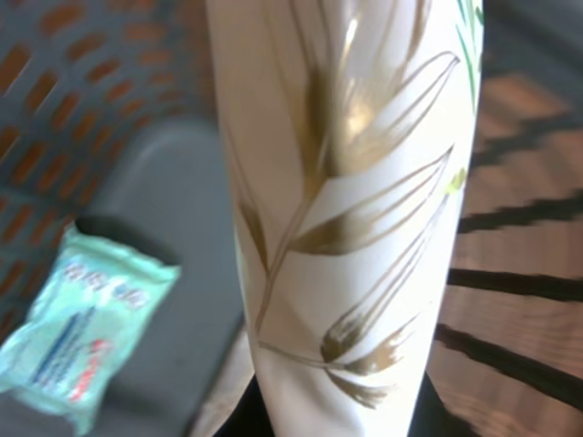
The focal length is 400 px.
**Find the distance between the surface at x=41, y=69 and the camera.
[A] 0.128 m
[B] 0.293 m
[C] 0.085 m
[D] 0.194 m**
[D]

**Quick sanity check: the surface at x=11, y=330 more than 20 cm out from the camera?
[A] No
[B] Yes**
[B]

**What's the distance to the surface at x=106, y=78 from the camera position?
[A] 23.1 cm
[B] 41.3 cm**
[A]

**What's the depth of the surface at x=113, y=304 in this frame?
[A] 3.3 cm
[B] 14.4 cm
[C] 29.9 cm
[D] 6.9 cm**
[C]

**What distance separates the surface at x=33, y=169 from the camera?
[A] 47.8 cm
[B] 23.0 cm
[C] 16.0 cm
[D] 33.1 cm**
[B]

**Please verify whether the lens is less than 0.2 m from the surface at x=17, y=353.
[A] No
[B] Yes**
[A]

